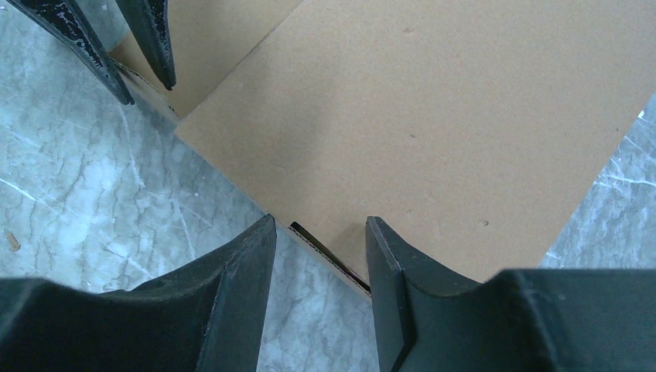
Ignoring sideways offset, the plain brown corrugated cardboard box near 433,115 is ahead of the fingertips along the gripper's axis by 4.6 cm.
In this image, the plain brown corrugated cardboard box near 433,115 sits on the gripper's right.
